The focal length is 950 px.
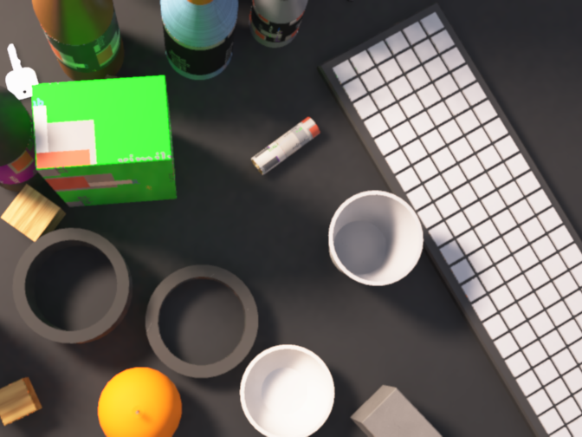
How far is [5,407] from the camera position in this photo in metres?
0.78

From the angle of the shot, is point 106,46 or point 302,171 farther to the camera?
point 302,171

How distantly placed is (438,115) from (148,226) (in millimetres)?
281

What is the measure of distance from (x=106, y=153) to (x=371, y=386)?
0.33m

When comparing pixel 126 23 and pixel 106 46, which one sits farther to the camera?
pixel 126 23

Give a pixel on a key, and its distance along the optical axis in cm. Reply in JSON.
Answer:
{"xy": [20, 77], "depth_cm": 84.7}

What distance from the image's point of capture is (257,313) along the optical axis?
0.82 meters

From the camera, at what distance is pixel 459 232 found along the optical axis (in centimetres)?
85.4

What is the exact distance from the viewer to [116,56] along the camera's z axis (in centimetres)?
82.4

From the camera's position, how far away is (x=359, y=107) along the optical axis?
0.86 metres

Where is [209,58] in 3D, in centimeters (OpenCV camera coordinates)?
(-7.0, -13.6, 80.7)

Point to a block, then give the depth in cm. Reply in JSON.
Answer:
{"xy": [33, 213], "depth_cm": 80.0}

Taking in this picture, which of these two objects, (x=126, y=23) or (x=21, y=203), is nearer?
(x=21, y=203)

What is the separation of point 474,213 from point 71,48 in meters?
0.38

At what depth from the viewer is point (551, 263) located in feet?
2.82

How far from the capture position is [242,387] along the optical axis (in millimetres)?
804

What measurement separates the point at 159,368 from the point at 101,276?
0.316 ft

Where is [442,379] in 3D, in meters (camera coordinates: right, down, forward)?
(0.136, 0.144, 0.852)

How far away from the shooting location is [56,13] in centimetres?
69.8
